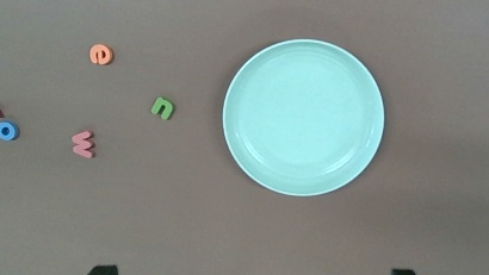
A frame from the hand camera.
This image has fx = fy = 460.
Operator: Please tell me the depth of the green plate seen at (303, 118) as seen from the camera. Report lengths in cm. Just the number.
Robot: 58.6
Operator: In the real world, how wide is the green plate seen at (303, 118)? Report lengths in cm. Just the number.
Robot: 19.9
